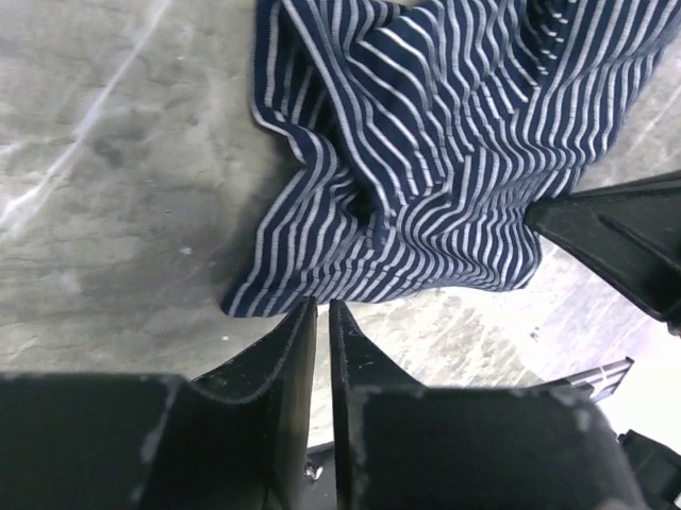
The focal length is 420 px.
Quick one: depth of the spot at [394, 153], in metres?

0.142 metres

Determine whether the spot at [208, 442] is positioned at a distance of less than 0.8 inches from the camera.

nope

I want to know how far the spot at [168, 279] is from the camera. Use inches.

5.5 inches

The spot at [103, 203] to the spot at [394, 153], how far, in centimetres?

9.1 centimetres

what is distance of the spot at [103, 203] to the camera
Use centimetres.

11.7 centimetres

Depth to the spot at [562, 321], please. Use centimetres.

39.6 centimetres

